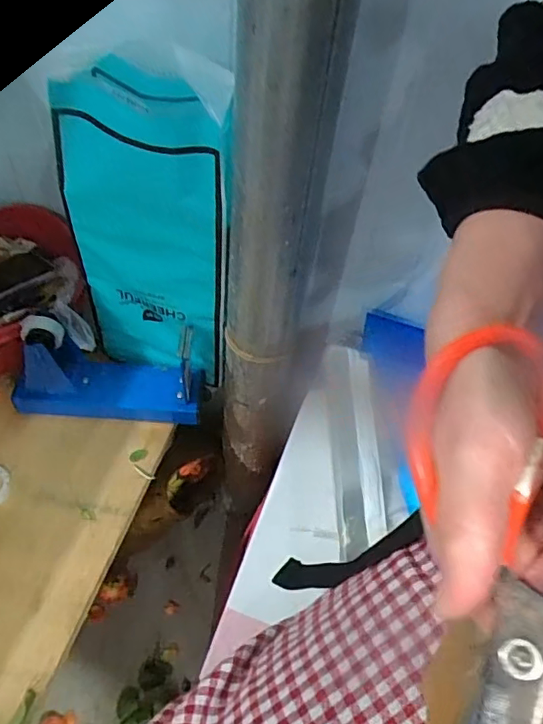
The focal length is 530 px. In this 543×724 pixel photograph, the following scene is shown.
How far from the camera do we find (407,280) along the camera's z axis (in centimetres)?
54.8

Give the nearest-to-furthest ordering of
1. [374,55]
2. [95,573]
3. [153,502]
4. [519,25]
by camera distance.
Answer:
[519,25], [374,55], [95,573], [153,502]

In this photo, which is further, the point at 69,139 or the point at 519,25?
the point at 69,139

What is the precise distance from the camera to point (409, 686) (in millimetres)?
285

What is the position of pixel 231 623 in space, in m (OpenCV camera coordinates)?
(-0.033, 0.219, 0.446)

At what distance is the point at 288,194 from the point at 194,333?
21.5cm

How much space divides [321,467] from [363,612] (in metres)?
0.215

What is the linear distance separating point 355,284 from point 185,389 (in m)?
0.212

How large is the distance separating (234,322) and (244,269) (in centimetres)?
7.7

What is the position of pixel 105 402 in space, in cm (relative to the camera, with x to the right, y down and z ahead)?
(-18.2, 4.4, 58.4)

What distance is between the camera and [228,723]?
305 mm

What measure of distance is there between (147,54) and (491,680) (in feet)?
1.402

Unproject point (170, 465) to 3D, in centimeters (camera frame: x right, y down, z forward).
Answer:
(-14.0, 14.4, 74.1)

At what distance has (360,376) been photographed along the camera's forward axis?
22.05 inches

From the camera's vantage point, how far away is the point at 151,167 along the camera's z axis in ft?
1.335

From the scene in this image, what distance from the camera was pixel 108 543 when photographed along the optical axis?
0.516 meters

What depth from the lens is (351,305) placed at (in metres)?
0.581

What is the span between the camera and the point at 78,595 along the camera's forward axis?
19.21 inches

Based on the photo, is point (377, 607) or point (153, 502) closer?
point (377, 607)

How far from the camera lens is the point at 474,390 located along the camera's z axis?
194 mm

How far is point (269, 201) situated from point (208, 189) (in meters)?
0.062

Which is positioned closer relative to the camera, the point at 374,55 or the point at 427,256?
the point at 374,55

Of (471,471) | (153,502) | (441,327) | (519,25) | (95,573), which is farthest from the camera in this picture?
(153,502)
